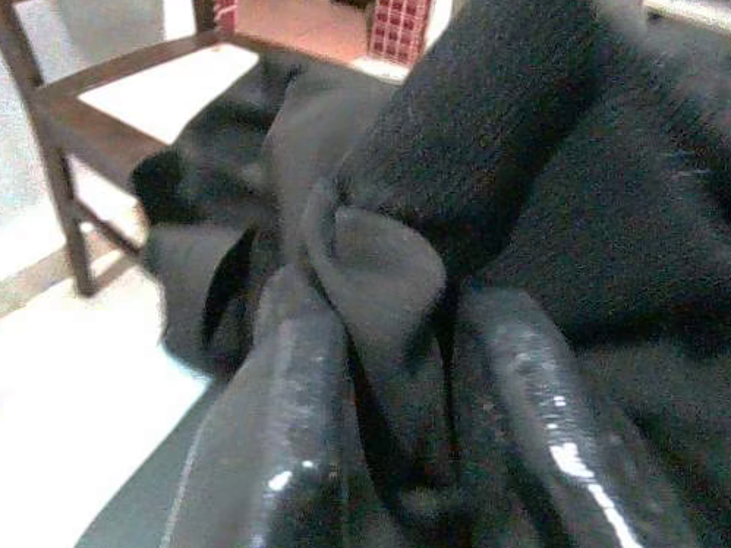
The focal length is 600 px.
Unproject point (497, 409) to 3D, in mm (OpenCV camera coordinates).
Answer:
(14, 15, 64)

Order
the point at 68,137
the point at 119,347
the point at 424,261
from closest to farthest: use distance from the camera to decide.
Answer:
the point at 424,261
the point at 68,137
the point at 119,347

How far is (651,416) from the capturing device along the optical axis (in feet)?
0.29

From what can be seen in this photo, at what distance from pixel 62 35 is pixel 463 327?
101.7 cm

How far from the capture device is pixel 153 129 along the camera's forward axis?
2.448 feet

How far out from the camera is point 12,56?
29.32 inches

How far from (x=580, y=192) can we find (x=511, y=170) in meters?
0.01

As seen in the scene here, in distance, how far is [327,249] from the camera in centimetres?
8.3

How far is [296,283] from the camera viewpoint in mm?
85

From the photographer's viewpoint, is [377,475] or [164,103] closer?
[377,475]

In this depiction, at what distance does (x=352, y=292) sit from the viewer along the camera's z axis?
0.08 meters

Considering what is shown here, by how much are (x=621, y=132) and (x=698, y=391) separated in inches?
1.63

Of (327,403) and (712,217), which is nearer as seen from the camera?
(327,403)

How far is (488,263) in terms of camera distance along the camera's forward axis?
0.09 m

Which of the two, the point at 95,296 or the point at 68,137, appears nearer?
the point at 68,137

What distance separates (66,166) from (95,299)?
0.28m

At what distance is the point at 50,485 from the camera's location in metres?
0.82

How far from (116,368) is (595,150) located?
993 mm

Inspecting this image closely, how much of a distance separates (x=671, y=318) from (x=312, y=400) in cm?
6.0

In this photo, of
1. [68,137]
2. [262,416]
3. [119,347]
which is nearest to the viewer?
[262,416]

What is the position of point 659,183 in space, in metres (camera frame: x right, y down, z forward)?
(0.041, -0.013, 0.084)

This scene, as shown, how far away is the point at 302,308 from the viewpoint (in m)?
0.08

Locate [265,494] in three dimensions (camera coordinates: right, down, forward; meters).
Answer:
(-0.009, 0.020, 0.053)
